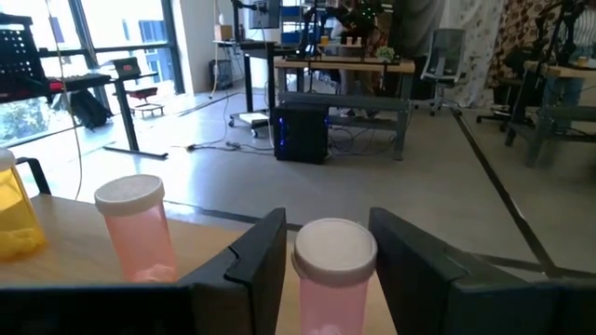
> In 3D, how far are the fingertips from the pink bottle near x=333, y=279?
2.6 centimetres.
